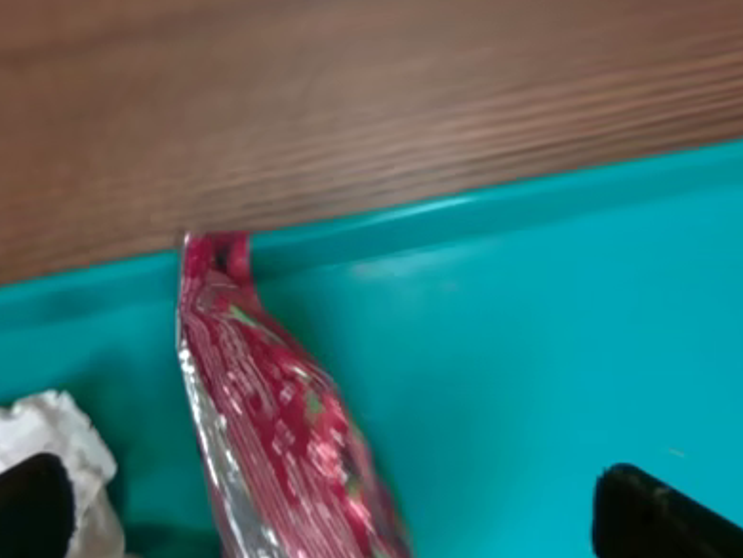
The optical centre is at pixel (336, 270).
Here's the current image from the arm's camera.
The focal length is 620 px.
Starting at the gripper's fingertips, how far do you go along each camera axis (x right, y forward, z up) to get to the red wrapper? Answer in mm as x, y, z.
-8, 96, -43
